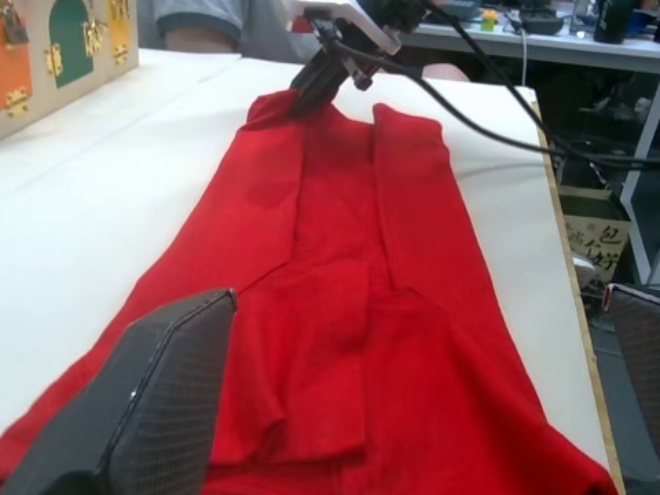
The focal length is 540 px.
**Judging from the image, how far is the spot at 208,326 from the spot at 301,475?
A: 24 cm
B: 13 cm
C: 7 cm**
B

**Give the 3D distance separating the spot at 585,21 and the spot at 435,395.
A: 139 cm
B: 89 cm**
A

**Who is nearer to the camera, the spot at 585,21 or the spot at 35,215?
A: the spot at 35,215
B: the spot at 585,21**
A

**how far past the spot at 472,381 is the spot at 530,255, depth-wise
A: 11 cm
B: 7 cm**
A

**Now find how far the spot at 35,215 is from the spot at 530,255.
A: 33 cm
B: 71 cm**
A

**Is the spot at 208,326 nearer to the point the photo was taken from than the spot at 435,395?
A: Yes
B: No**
A

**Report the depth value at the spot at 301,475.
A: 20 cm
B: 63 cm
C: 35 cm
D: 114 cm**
A

